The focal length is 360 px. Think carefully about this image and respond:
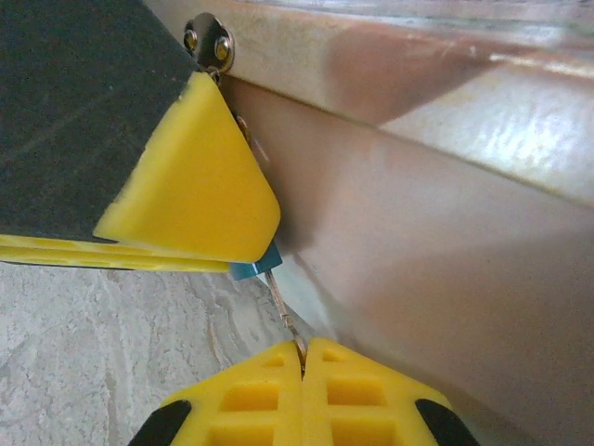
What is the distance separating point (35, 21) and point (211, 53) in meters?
0.04

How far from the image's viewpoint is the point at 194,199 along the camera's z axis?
0.227 ft

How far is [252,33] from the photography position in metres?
0.08

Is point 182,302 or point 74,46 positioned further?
point 182,302

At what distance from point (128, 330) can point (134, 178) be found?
0.17 m

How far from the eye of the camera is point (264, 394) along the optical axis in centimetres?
7.3

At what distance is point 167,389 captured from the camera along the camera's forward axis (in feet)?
0.58

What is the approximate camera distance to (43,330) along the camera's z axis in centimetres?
21.8

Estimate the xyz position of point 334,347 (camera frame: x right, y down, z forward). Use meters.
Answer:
(0.009, 0.029, 0.086)

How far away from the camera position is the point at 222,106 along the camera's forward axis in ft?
0.24

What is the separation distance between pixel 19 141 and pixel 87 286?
0.681ft

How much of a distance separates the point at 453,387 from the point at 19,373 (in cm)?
23.8

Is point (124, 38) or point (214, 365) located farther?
point (214, 365)

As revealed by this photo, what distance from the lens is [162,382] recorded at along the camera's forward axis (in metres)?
0.18

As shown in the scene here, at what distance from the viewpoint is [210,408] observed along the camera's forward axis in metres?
0.06

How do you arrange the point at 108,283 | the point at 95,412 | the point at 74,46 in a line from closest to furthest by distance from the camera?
the point at 74,46
the point at 95,412
the point at 108,283

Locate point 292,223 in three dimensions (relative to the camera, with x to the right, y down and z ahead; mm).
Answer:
(-1, 0, 90)
